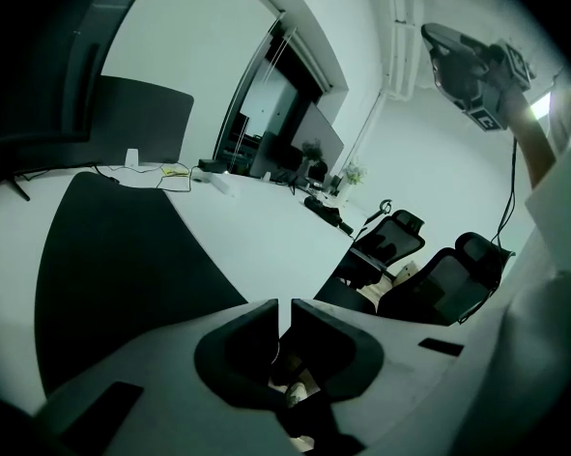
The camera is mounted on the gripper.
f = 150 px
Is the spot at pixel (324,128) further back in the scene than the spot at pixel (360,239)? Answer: No.
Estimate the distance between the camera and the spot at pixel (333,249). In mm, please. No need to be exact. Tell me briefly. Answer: 447 mm.
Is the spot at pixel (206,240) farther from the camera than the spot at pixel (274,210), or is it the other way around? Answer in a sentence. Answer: It's the spot at pixel (274,210).
